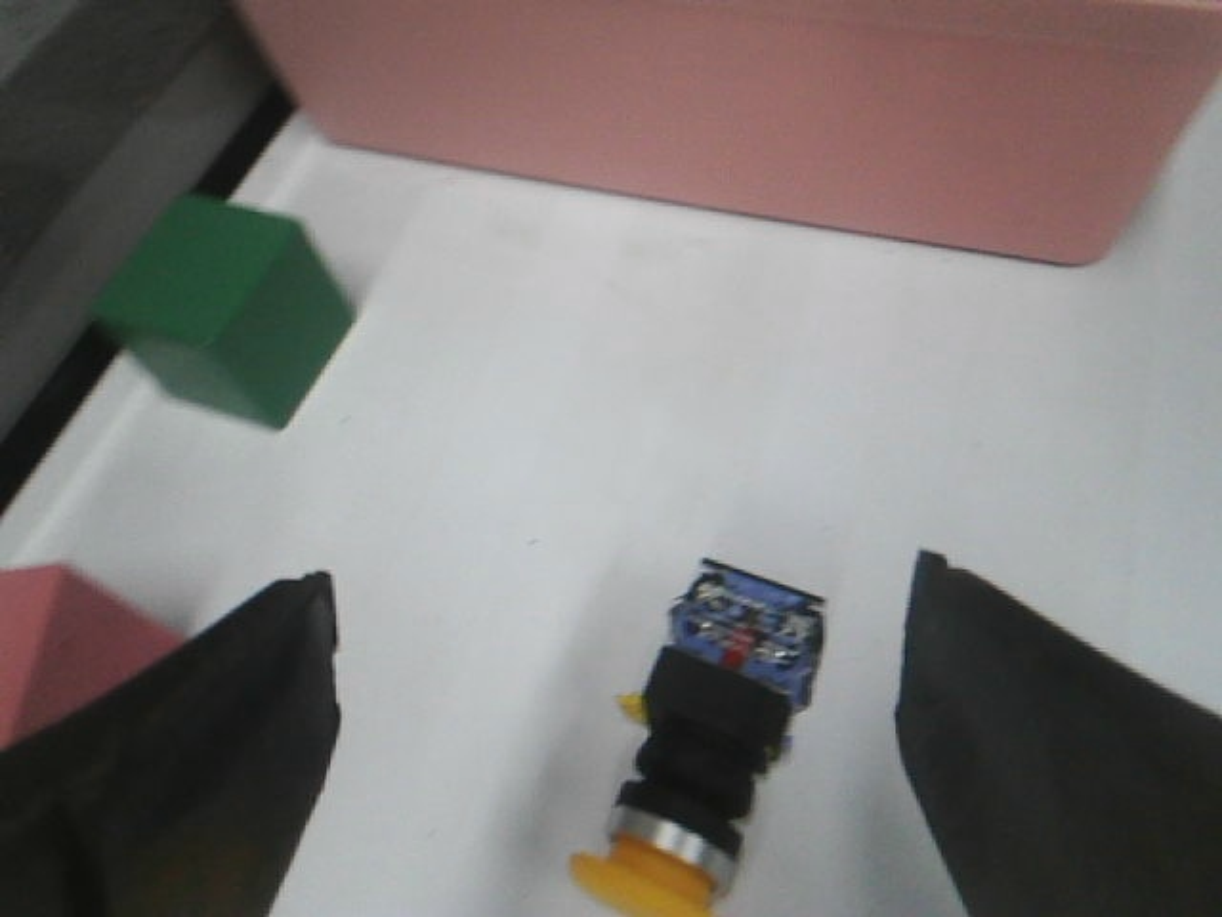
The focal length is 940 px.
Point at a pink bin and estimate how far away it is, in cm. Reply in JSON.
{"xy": [995, 125], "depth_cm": 24.3}
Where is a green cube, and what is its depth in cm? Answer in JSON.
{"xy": [226, 304], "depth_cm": 26.8}
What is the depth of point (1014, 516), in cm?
24.9
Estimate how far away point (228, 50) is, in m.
0.32
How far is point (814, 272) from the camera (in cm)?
29.6
